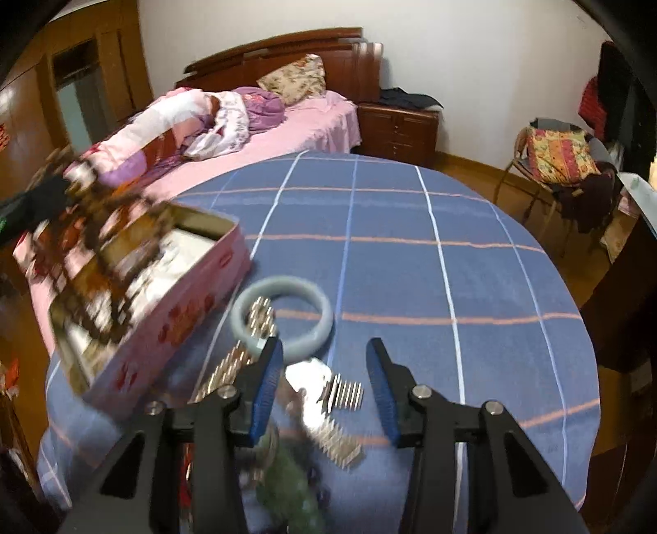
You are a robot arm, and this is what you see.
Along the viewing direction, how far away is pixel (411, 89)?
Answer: The depth is 53.8 inches.
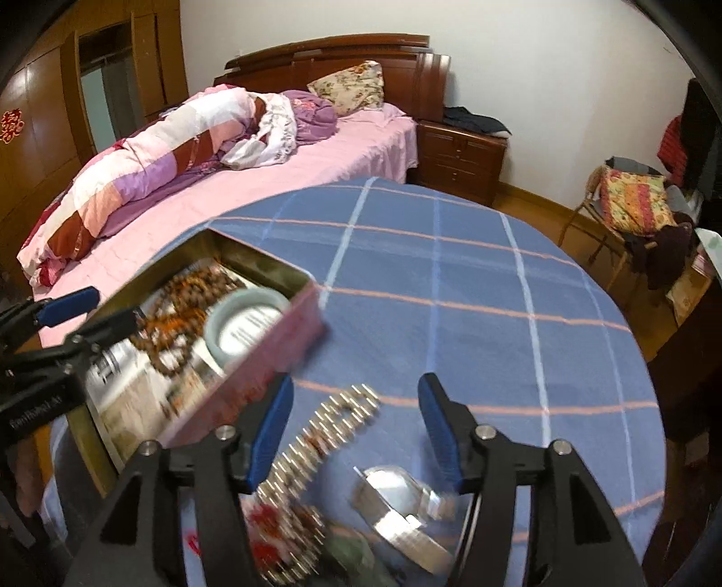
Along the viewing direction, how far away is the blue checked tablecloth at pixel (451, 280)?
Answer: The depth is 9.3 inches.
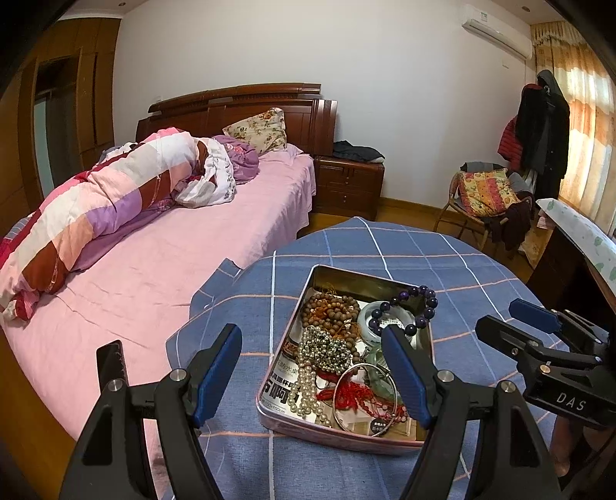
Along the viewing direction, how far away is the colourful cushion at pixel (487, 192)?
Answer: The depth is 45.7 inches.
